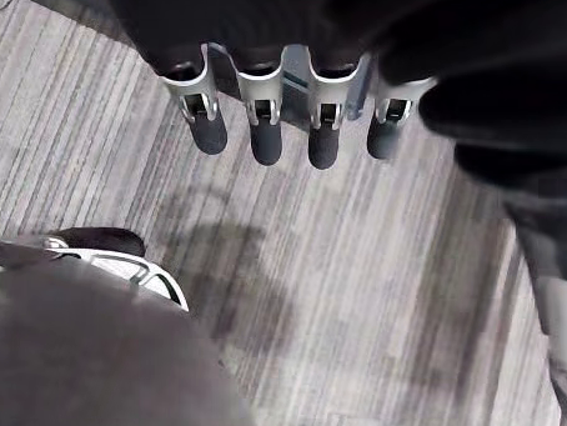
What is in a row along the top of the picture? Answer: Four robot fingers with dark tips and silver-grey joints are in a row there.
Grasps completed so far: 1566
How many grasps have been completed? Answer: So far, 1566 grasps have been completed.
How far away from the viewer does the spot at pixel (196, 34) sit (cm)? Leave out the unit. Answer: 8.7
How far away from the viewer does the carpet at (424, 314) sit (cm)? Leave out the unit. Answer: 67.4
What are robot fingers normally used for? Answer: Gripping and handling objects
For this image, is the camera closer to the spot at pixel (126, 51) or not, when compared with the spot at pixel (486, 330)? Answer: yes
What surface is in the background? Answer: A grey striped floor, like carpet
